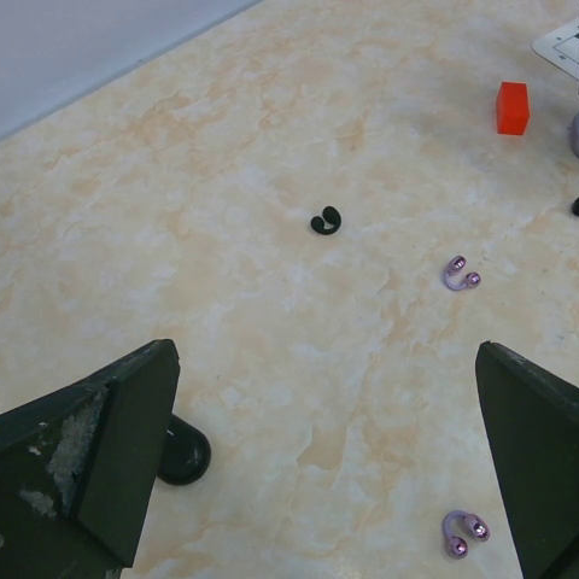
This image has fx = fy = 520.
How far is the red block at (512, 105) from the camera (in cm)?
54.0
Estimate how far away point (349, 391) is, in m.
0.388
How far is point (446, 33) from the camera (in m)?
0.613
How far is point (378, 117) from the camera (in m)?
0.540
